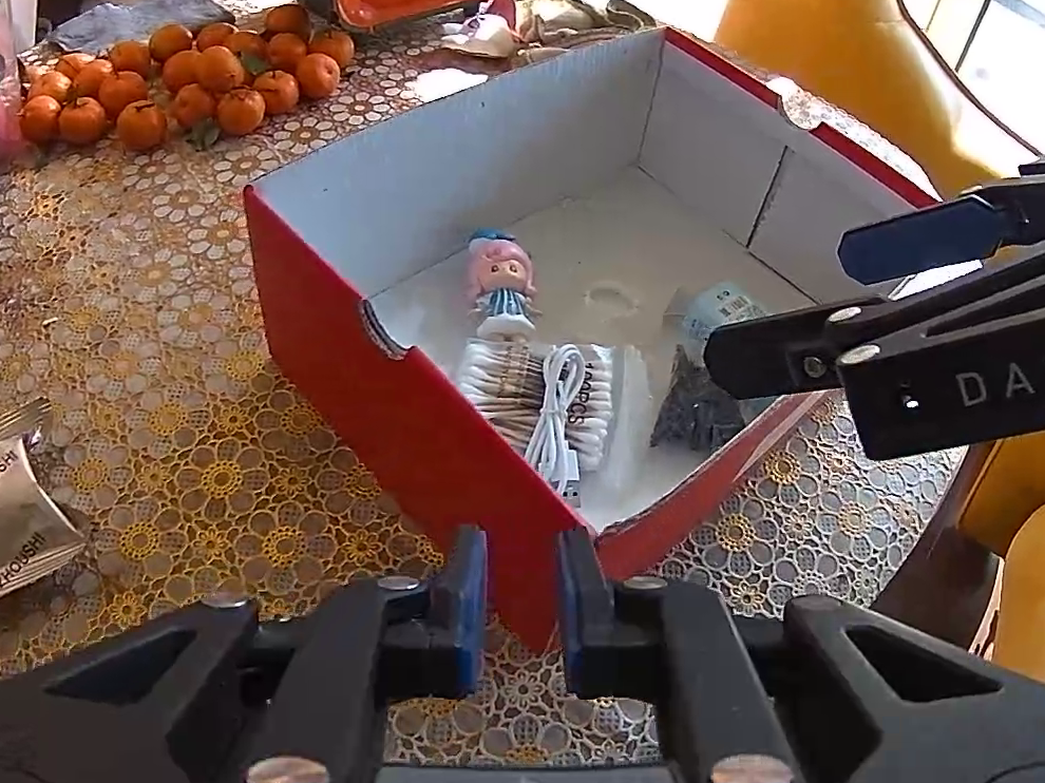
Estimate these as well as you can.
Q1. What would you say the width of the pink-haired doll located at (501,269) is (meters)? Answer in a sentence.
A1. A gripper closing on the pink-haired doll located at (501,269) needs an opening of about 0.032 meters.

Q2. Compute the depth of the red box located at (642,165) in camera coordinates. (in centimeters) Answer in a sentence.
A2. The red box located at (642,165) is at a depth of 51.5 centimeters.

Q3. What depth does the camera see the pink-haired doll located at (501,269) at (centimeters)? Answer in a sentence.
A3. Along the camera's viewing axis, the pink-haired doll located at (501,269) is 40.1 centimeters out.

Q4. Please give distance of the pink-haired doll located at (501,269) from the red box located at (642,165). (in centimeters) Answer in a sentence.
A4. The direct distance between the pink-haired doll located at (501,269) and the red box located at (642,165) works out to 16.8 centimeters.

